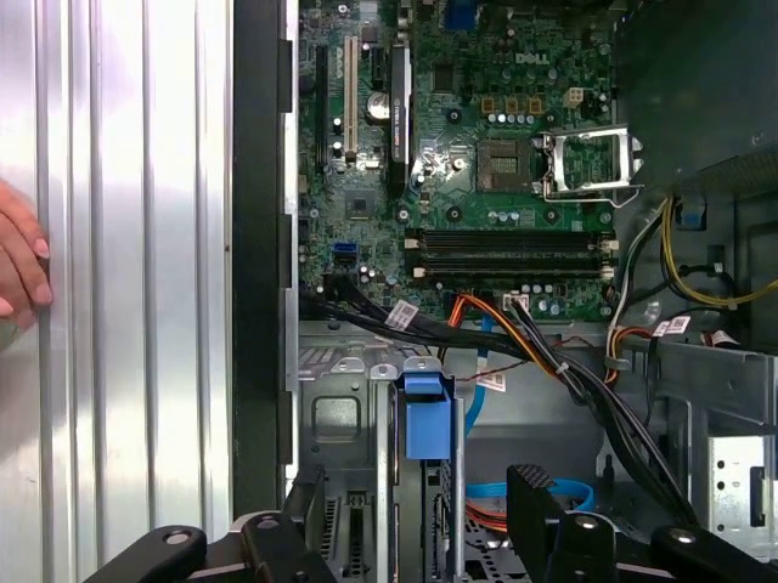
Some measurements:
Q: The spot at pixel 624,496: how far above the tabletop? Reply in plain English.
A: Its height is 2.7 cm.
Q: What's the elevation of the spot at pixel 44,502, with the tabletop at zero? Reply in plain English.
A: It's 0.0 cm up.
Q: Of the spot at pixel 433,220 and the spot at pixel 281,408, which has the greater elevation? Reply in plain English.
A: It's the spot at pixel 281,408.
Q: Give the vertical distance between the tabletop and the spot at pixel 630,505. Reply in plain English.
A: It's 3.4 cm up.
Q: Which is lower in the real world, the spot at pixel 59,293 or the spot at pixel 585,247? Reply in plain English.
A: It's the spot at pixel 59,293.
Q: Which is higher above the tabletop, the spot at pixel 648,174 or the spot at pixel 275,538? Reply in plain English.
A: The spot at pixel 275,538 is higher.
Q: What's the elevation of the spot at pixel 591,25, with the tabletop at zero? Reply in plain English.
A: It's 2.3 cm up.
